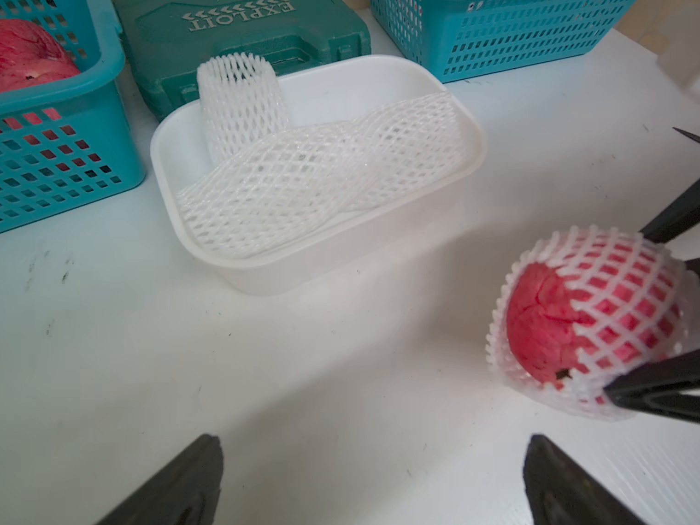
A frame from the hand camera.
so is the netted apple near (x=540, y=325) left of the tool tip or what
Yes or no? no
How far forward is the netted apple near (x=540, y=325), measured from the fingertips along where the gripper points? about 6.8 centimetres
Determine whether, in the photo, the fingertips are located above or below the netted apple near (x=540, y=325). below
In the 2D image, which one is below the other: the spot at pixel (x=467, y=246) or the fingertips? the fingertips
